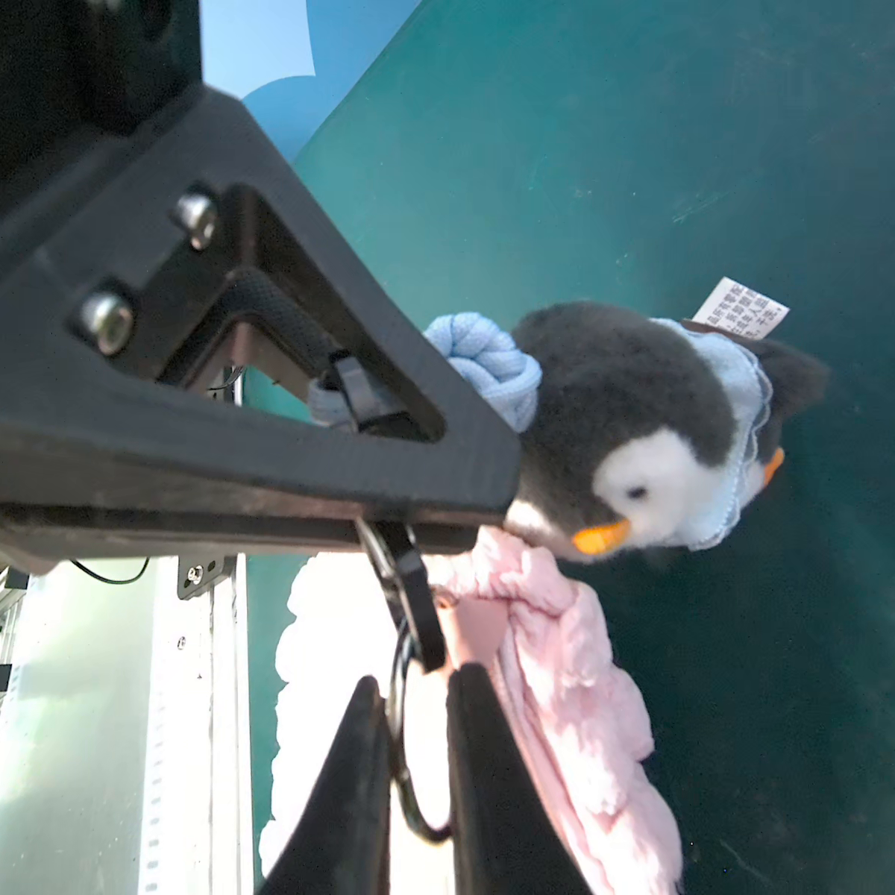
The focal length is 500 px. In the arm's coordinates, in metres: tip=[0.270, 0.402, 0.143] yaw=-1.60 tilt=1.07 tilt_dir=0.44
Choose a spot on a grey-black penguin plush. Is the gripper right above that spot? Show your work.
Grey-black penguin plush: pixel (652, 449)
Going straight down, the gripper lands at: (519, 704)
Gap right in the image ≈ 0.048 m
Gap up in the image ≈ 0.046 m
Image right, in the arm's axes = (cos(yaw), sin(yaw)) = (cos(-1.60), sin(-1.60)) = (-0.029, -1.000)
Image up, in the arm's axes = (-sin(yaw), cos(yaw)) = (1.000, -0.029)
Move = gap right × image right + gap up × image up = 0.048 × (-0.029, -1.000) + 0.046 × (1.000, -0.029) = (0.045, -0.049) m
Goal = tip + move = (0.270, 0.402) + (0.045, -0.049) = (0.315, 0.353) m
Length of the move = √(0.045² + (-0.049)²) = 0.067 m
Lined up (within 0.02 m)? 0.067 ≥ 0.02, so no
